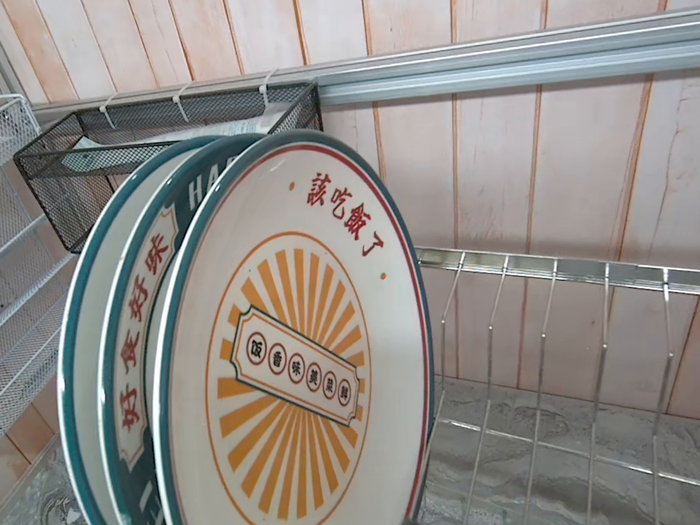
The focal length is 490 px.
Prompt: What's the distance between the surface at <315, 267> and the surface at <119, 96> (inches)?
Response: 18.1

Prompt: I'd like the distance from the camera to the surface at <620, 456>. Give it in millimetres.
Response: 571

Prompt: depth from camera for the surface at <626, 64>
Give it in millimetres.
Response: 408

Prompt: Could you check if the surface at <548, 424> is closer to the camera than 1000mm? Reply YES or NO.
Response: YES

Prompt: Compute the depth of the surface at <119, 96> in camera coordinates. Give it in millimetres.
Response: 555

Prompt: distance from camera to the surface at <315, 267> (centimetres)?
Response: 23.4

